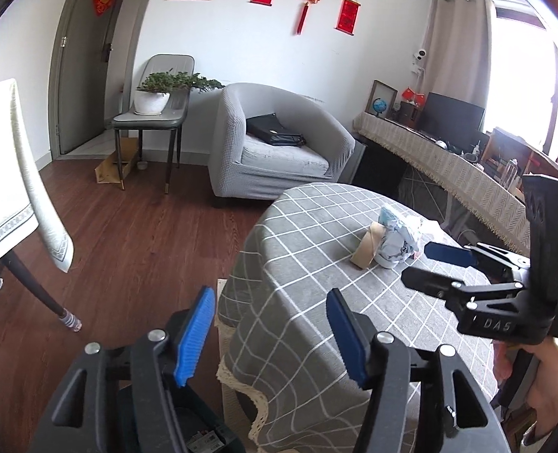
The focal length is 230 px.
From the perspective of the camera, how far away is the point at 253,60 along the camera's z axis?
124.1 cm

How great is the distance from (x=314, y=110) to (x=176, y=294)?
1.26 metres

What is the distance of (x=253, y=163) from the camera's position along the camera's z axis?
1.03 meters

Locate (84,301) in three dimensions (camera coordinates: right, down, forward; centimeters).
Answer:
(-67.0, 25.7, 55.1)

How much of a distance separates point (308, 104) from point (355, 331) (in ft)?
4.96

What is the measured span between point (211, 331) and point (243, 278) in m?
0.45

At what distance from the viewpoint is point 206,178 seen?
146.5cm

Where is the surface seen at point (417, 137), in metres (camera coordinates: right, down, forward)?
(0.787, -0.503, 1.063)

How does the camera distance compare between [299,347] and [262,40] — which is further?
[262,40]

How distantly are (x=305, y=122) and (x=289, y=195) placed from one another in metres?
1.13

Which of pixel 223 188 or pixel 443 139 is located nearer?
pixel 223 188

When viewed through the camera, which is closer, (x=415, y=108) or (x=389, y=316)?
(x=389, y=316)

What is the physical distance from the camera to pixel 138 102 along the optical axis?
969mm

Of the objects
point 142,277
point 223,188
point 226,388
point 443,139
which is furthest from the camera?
point 443,139

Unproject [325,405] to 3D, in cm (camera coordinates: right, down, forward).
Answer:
(3.8, 13.9, 13.7)

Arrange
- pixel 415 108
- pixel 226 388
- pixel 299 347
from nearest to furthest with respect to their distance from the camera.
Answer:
pixel 299 347, pixel 226 388, pixel 415 108

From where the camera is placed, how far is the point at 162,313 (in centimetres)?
64.3

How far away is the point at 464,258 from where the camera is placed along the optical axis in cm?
16.8

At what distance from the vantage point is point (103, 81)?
1.55 m

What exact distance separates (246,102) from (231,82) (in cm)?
23.4

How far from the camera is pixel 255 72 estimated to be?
129.1 cm

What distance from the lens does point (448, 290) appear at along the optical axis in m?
0.12

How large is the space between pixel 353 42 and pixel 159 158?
1689 mm
